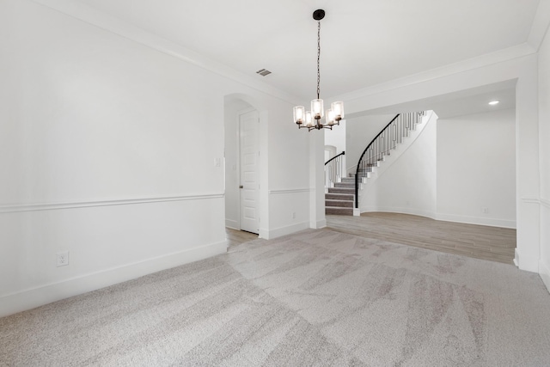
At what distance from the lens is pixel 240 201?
499cm

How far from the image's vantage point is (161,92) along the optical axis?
9.20 feet

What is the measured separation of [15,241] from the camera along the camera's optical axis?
1.95 metres

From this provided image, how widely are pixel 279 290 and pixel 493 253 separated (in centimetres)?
344

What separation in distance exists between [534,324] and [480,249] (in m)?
2.26

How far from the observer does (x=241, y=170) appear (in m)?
4.98

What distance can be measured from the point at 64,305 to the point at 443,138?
7742mm

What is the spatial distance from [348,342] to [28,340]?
2.23 m

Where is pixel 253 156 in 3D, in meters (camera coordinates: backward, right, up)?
(-4.66, -0.42, 0.54)

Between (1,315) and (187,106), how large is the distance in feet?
8.60

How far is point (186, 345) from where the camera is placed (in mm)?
1568

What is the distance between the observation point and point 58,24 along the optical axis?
7.01 ft

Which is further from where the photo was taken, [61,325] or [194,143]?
[194,143]

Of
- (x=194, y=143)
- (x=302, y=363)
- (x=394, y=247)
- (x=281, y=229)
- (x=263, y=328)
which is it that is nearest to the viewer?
(x=302, y=363)

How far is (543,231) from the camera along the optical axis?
2674 millimetres

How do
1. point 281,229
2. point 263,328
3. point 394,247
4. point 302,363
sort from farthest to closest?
point 281,229
point 394,247
point 263,328
point 302,363

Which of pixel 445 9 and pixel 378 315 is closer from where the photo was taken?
pixel 378 315

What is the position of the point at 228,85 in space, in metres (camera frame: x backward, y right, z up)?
(-3.50, -0.71, 1.48)

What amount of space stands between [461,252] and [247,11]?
4.36 metres

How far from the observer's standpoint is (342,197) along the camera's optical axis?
295 inches

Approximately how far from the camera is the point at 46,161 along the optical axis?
207cm

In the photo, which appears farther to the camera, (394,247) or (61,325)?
(394,247)

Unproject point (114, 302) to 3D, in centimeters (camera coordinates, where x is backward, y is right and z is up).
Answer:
(-211, -146, -109)
